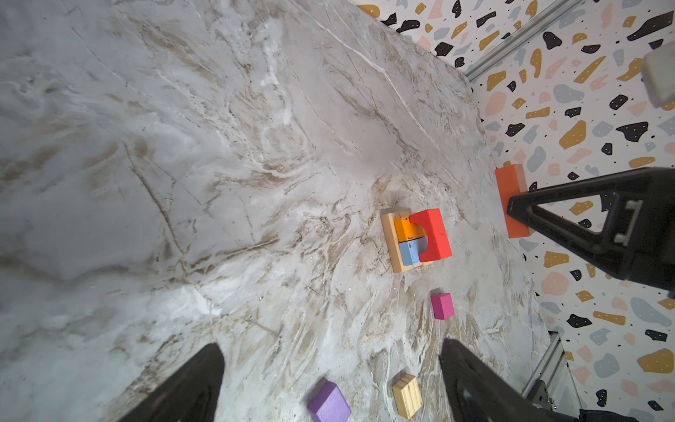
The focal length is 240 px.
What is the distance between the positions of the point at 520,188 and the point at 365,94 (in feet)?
0.870

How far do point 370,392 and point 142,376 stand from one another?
20.9 centimetres

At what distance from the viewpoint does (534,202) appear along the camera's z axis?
194mm

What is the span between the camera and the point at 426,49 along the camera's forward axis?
2.025 ft

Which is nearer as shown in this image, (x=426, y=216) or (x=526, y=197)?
(x=526, y=197)

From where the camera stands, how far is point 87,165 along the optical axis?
168 mm

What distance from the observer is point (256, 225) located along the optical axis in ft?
0.751

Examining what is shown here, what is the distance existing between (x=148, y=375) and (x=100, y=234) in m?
0.096

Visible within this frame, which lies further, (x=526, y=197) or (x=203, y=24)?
(x=203, y=24)

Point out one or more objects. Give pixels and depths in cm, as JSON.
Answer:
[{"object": "blue block", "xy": [409, 254], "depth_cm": 30.9}, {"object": "red arch block", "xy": [434, 233], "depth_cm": 29.3}, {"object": "orange block", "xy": [404, 229], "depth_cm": 31.4}]

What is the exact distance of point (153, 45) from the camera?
0.213m

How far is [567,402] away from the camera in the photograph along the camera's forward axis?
0.580 m

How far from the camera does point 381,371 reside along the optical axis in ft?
0.898

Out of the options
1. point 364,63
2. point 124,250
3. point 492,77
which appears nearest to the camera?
point 124,250

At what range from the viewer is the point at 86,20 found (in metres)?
0.189

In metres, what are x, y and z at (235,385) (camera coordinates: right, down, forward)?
(-0.079, 0.122, 0.189)

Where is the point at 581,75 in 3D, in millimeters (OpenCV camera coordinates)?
(590, -327, 572)

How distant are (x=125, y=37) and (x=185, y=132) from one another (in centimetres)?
8.6
